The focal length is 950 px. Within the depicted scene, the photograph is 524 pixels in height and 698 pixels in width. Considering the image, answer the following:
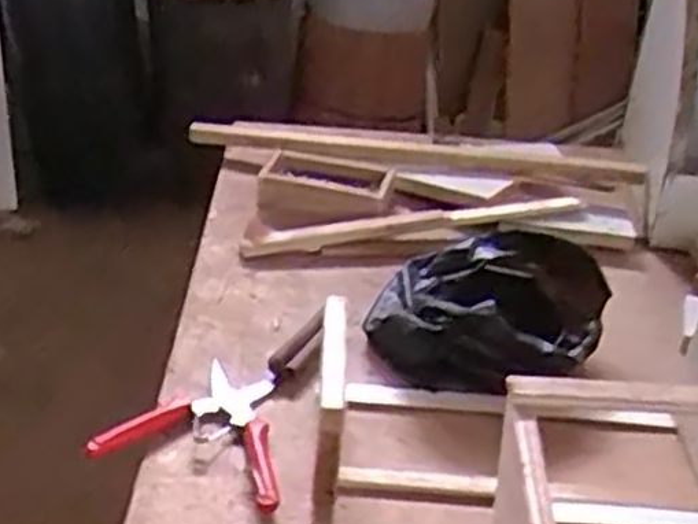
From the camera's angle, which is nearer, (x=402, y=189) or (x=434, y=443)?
(x=434, y=443)

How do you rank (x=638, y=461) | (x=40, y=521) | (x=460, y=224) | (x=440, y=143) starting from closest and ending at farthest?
1. (x=638, y=461)
2. (x=460, y=224)
3. (x=440, y=143)
4. (x=40, y=521)

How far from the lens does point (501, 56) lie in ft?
7.362

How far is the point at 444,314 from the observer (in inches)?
30.79

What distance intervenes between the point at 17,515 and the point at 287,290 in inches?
30.90

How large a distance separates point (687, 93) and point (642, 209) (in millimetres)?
140

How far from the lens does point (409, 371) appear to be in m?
0.793

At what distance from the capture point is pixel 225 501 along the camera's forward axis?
2.199 ft

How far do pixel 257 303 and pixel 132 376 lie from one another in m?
0.679

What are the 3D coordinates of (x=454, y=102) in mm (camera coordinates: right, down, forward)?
(265, -402, 2417)

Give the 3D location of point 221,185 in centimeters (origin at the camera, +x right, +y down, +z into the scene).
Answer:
(-14.2, -8.4, 105.5)

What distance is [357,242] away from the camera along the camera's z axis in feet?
3.093

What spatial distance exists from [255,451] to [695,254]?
0.559 metres

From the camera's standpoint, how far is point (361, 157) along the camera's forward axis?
106.2 cm

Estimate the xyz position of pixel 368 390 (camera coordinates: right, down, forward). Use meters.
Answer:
(0.016, 0.106, 0.785)

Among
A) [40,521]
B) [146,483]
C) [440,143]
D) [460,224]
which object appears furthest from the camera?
[40,521]

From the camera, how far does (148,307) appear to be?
148.9cm

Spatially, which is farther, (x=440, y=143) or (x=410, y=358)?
(x=440, y=143)

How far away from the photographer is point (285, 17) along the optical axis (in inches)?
84.22

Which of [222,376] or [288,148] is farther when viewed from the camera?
[288,148]

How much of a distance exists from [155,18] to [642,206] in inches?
52.81

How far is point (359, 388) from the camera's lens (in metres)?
0.787

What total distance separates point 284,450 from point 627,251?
44.2cm
